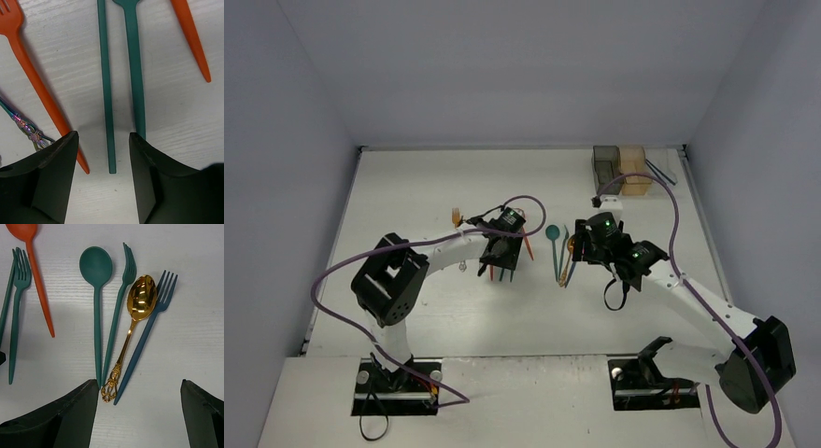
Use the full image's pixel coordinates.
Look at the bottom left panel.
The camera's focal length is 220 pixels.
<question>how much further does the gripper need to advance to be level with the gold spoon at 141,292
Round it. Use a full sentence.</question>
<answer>The fingertips would draw level with the gold spoon at 141,292 after a forward move of 0.13 m.</answer>
